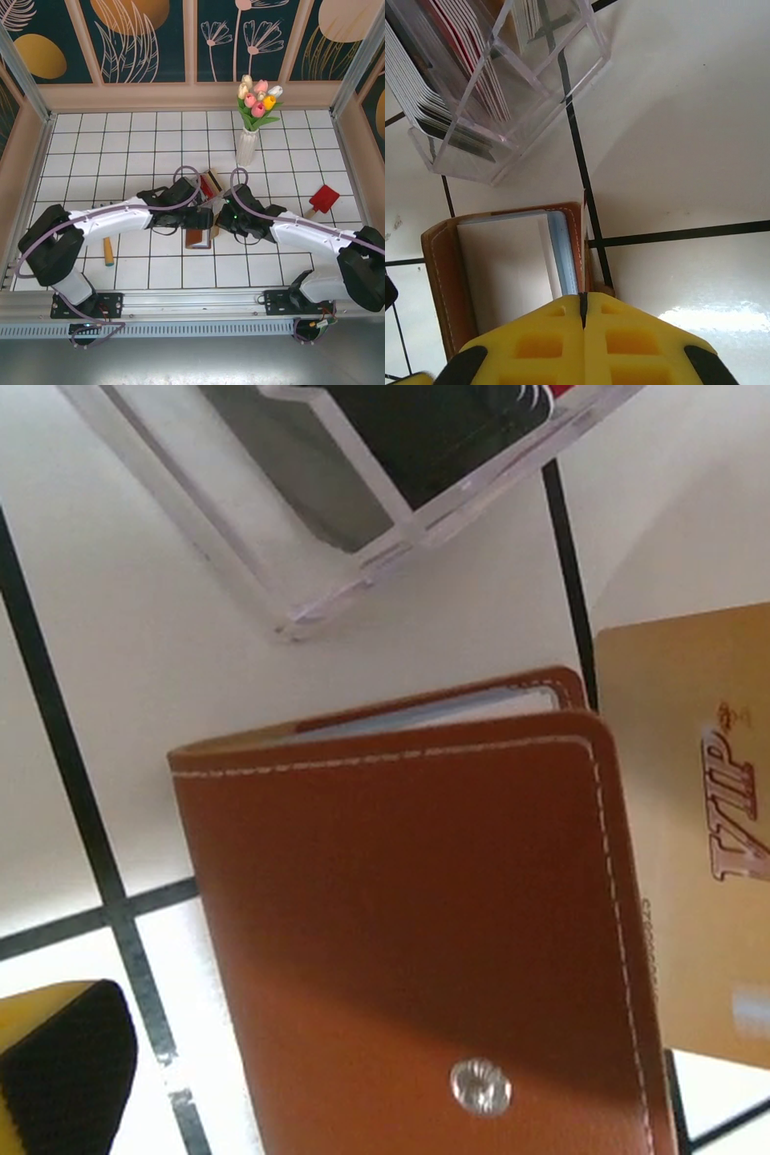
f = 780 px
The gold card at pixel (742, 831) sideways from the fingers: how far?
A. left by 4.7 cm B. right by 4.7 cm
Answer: B
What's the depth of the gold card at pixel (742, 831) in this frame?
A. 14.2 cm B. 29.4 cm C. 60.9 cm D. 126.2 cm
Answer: A
